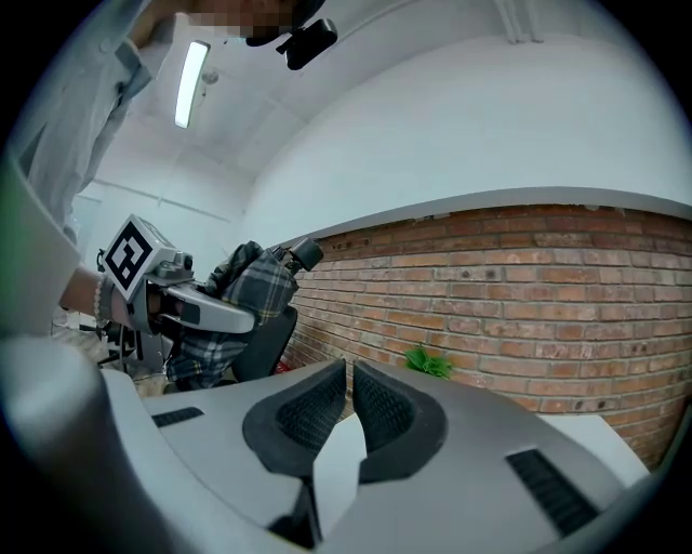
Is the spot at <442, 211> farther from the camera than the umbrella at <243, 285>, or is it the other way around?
The spot at <442, 211>
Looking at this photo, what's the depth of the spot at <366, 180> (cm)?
70.6 centimetres
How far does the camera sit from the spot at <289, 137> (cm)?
178.2 centimetres
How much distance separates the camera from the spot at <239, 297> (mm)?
166 millimetres
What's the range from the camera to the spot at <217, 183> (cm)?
224.4 centimetres
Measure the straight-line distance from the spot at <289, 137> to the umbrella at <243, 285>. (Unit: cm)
259.7 centimetres
